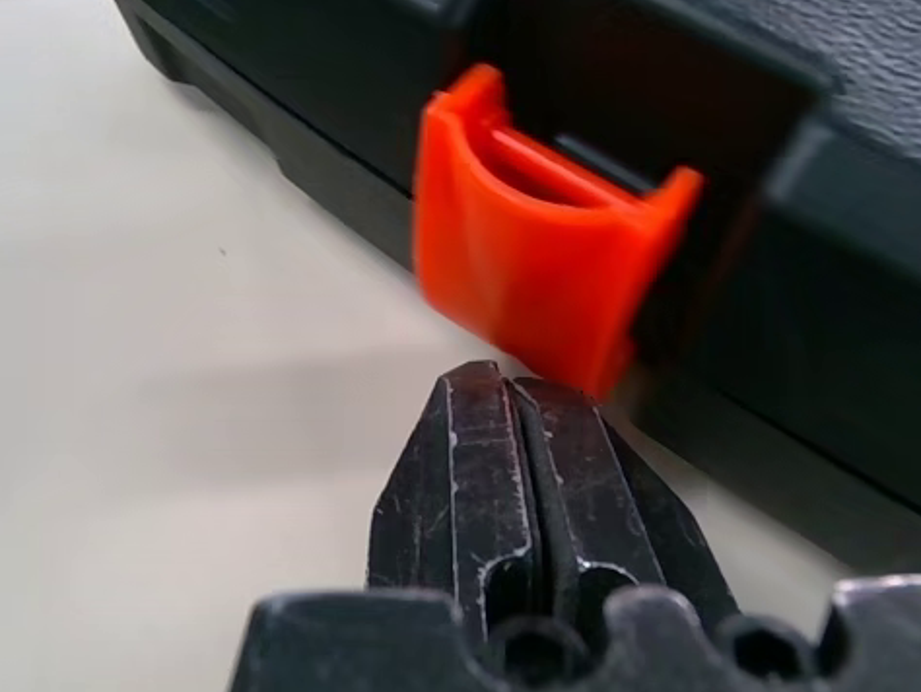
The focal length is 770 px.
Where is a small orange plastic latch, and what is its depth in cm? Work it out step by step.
Location: (548, 242)
Endpoints: (416, 169), (648, 288)
Span in the image = √((648 - 416)² + (288 - 169)²) = 261 px
Physical span ≈ 2.8 cm
Distance from the camera = focal length × physical span / span in the image = 770 × 2.8 / 261 = 8.3 cm
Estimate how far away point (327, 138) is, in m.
0.118
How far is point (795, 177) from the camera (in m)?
0.071
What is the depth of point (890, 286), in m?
0.069
